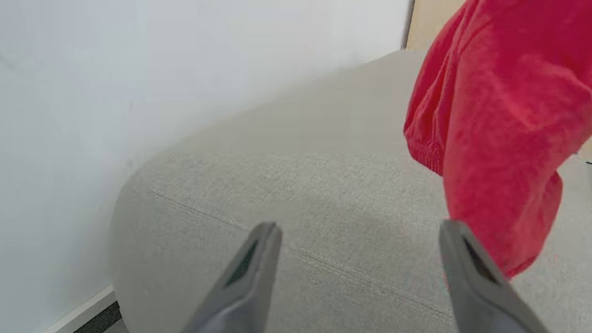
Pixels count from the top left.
Find the distance between the spot at pixel (341, 171) and the camera. A rough figure will do. Write numbers in words. -> Forty-three centimetres
Find the distance between the seat near (318, 232) and the camera. A rough figure will do. Write numbers in words. -> Thirty-seven centimetres
Find the distance between the hanging red garment near (534, 57) and the camera. A rough figure will do. Write numbers in words. -> Sixteen centimetres
Find the distance between the spot at pixel (295, 1) and the camera. A rough figure will do. Write numbers in words. -> Eighty-five centimetres
Find the distance between the spot at pixel (423, 179) and the camera. A rough figure will do. Write numbers in words. -> Forty-two centimetres
Find the distance between the spot at pixel (189, 17) and the camera. A rough figure will do. Write numbers in words. -> Sixty-four centimetres
Find the distance between the seat near (318, 232) and the spot at pixel (515, 69). A rough figure will do. Write numbers in words. -> Twenty-four centimetres
Find the depth of the spot at pixel (526, 1). A rough figure will do. Write numbers in words. -> Sixteen centimetres
